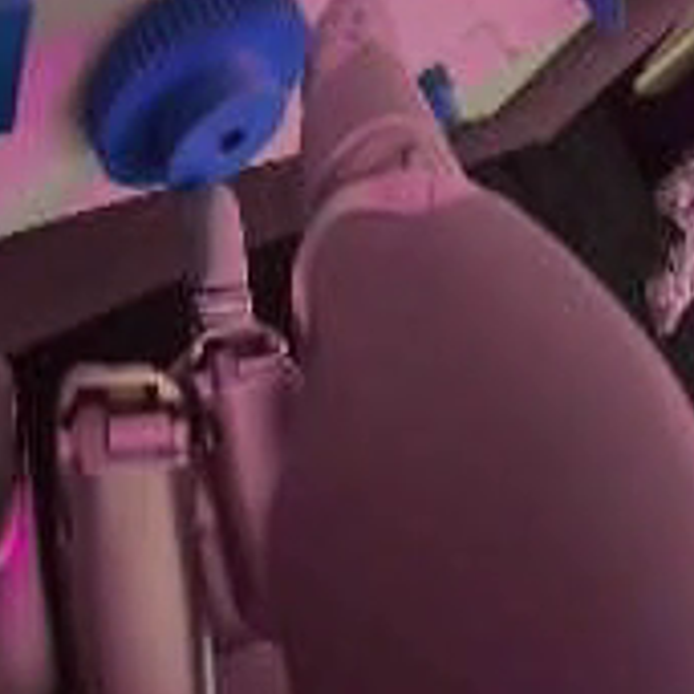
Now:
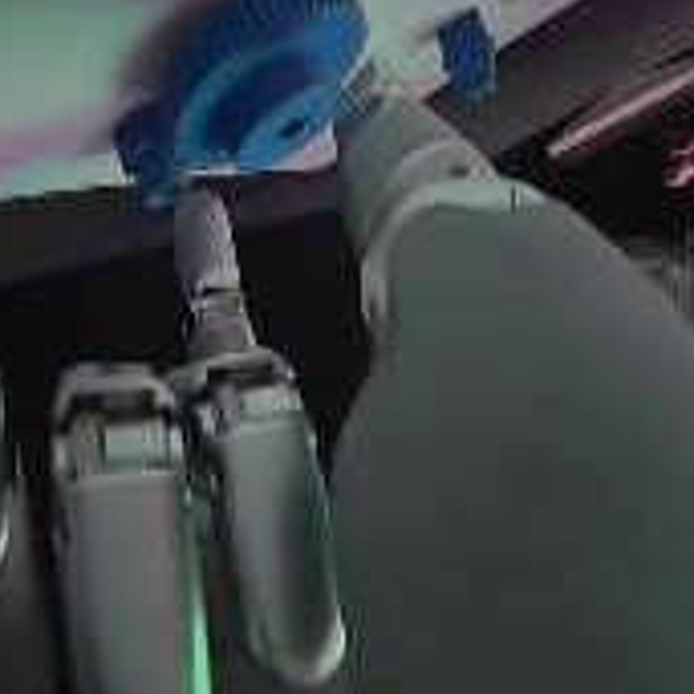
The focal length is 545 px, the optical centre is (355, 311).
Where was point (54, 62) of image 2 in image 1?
[408, 40]
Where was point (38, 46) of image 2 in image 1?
[407, 30]
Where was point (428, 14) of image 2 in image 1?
out of view
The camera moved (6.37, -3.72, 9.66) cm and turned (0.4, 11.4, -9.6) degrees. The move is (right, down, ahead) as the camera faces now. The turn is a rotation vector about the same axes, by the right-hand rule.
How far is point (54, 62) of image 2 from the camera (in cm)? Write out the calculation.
Same point in image 1: (408, 40)
Lens distortion: too large to triangulate
Depth by eye ≈ 11.0 cm
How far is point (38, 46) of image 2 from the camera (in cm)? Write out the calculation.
Same point in image 1: (407, 30)
Lens distortion: too large to triangulate
Depth by eye ≈ 10.2 cm
